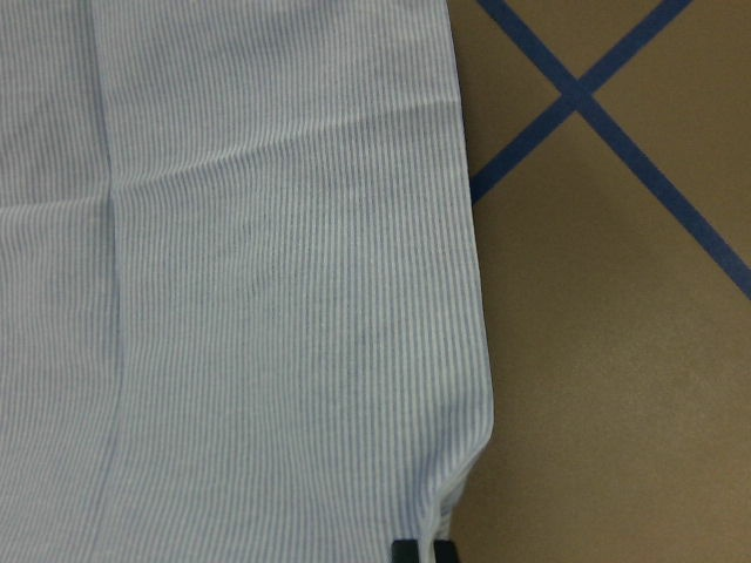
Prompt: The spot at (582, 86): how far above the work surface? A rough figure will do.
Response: 0 centimetres

